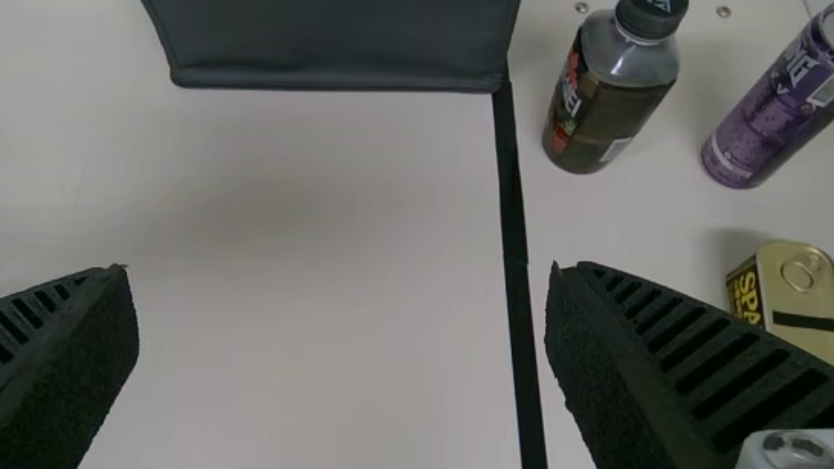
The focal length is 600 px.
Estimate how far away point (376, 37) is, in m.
0.493
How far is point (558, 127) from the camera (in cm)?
47.6
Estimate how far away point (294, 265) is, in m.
0.472
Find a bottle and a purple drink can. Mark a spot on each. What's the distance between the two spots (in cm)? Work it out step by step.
Bottle: at (619, 74), depth ≈ 39.7 cm
Purple drink can: at (819, 75), depth ≈ 38.6 cm
Difference in the image plane ≈ 12.6 cm
Depth difference = 39.7 − 38.6 = 1.1 cm
Distance = √(difference in the image plane² + depth difference²) = √(12.6² + 1.1²) = 12.6 cm
